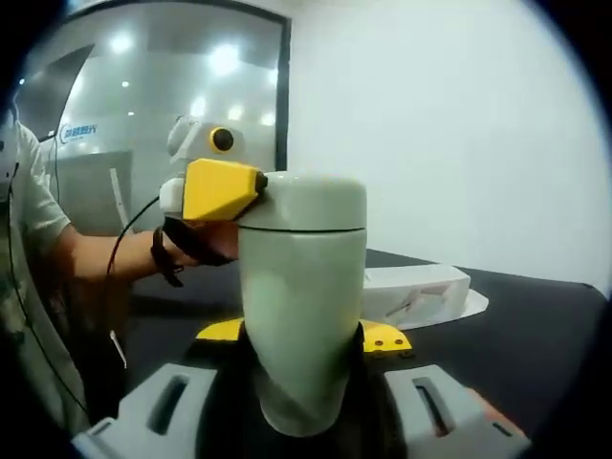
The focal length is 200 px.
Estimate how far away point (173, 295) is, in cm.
28.8
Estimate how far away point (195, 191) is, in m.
0.069
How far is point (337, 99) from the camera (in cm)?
70.8
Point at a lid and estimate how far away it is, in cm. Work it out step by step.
Position in the image: (298, 203)
Endpoints: (302, 175), (302, 230)
Span in the image = 230 − 175 = 55 px
True span ≈ 1.9 cm
Depth = focal length × true span ÷ span in the image = 200 × 1.9 ÷ 55 = 6.9 cm
